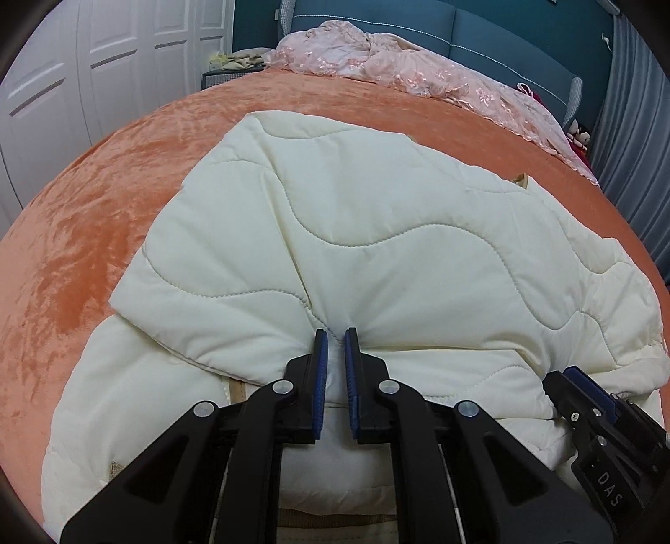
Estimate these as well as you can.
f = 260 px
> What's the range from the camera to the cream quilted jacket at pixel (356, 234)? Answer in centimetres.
roughly 12.3 centimetres
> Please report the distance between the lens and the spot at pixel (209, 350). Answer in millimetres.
roughly 88 millimetres
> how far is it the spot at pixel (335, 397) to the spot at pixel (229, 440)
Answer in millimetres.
roughly 43 millimetres
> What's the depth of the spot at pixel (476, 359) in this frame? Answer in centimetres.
roughly 9.8 centimetres
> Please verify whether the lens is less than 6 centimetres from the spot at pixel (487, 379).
no
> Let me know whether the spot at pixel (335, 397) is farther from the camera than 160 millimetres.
no
